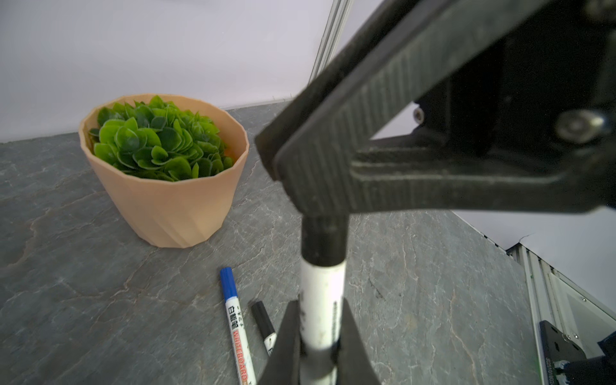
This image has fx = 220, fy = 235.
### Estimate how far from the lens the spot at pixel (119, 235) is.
approximately 24.7 cm

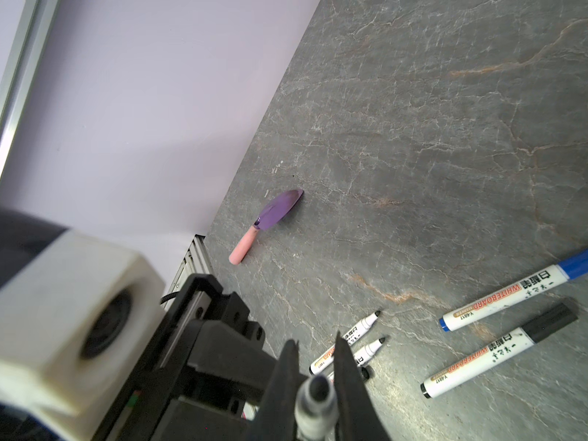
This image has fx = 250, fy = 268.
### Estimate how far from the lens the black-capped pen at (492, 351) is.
approximately 19.7 cm

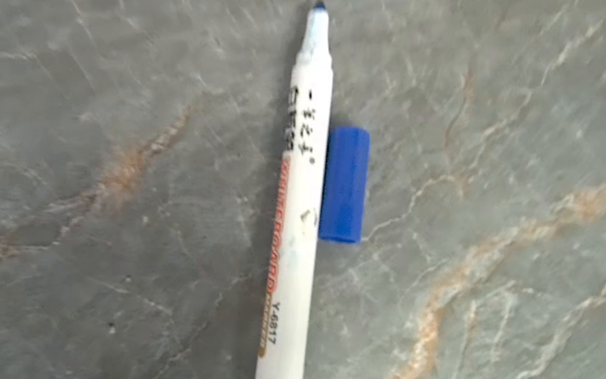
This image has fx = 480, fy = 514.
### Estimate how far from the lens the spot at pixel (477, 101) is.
approximately 18.4 cm

